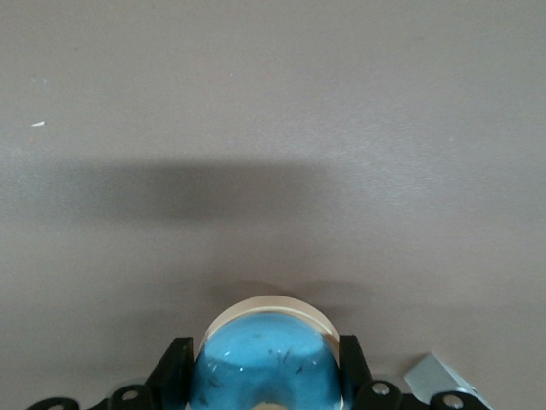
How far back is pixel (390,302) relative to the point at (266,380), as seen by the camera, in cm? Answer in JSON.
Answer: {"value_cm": 6.2}
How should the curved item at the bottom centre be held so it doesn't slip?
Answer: Grip it evenly from both sides.
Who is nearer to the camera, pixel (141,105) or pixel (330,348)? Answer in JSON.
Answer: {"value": "pixel (330,348)"}
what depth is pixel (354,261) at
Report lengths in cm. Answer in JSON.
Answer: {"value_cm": 18.6}
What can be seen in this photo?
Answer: A rounded blue object with a cream rim, black gripper fingers, and a pale angular object are seen against a plain greyish-brown surface.
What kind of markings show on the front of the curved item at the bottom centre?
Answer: It has small dark scuffs or specks and a few bright glints.
